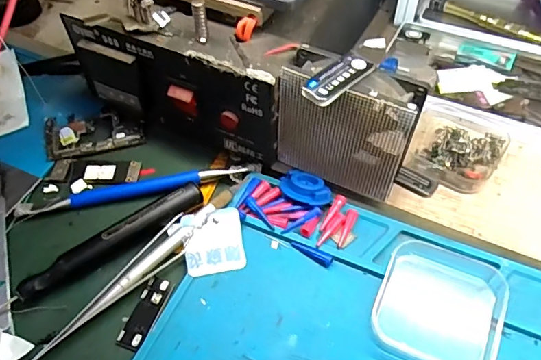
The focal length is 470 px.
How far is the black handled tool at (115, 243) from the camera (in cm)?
29.2
